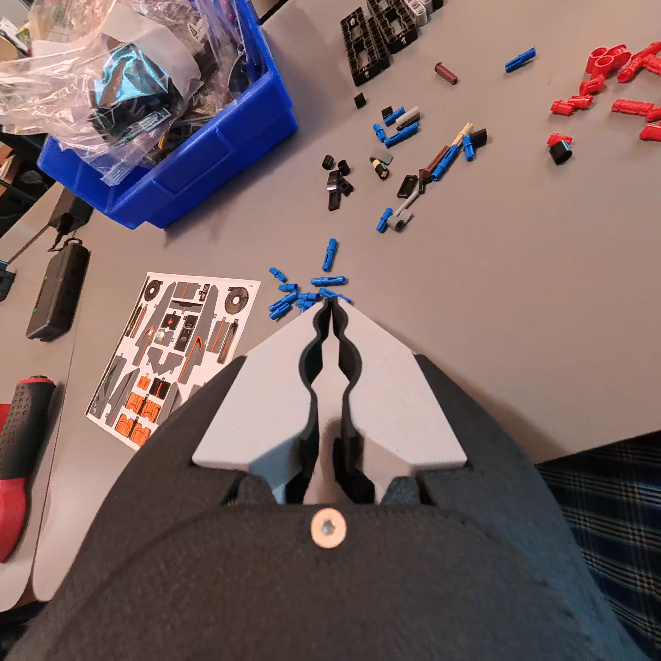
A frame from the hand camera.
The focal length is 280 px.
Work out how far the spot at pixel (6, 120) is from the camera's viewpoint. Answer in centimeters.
approx. 21.0 cm

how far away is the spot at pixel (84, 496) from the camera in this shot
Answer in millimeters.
approx. 230 mm

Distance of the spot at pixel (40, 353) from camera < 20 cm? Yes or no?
no

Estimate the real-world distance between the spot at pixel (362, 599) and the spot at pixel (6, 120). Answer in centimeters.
approx. 35.4 cm

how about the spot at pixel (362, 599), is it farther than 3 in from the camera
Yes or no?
no

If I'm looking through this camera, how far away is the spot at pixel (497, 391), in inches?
approx. 5.0 in

